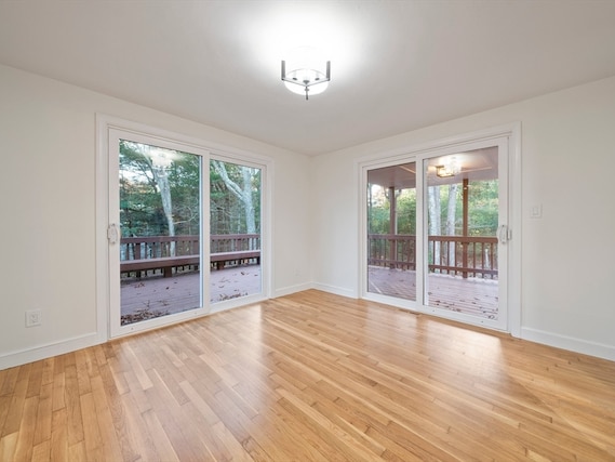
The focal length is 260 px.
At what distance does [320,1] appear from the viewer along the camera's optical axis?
1.44m

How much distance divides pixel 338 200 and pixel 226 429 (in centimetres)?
341

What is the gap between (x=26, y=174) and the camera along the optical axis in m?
2.25

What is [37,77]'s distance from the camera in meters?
2.30

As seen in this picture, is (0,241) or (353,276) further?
(353,276)

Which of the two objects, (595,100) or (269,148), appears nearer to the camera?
(595,100)

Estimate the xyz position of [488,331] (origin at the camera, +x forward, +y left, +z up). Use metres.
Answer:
(2.66, -1.96, -1.08)

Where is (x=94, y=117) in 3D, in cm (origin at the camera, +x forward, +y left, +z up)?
(256, 203, 109)

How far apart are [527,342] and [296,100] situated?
3.31 metres

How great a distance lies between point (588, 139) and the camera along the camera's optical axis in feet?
7.04

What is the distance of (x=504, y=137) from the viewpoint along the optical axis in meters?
2.63

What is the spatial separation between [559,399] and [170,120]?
4.27 meters

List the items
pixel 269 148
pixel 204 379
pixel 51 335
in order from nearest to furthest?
pixel 204 379 → pixel 51 335 → pixel 269 148

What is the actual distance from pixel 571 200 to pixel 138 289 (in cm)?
447

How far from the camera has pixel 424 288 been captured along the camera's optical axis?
10.9 feet

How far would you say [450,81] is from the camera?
2.18 m

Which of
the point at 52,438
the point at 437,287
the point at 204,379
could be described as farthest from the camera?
the point at 437,287

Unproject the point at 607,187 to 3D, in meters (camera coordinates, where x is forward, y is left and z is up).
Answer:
(2.06, -2.58, 0.37)

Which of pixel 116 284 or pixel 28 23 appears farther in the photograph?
pixel 116 284

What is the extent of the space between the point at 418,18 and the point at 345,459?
2478 millimetres

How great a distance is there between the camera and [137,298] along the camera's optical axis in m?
2.96

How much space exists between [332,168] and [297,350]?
120 inches

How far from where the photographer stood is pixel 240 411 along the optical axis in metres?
1.59
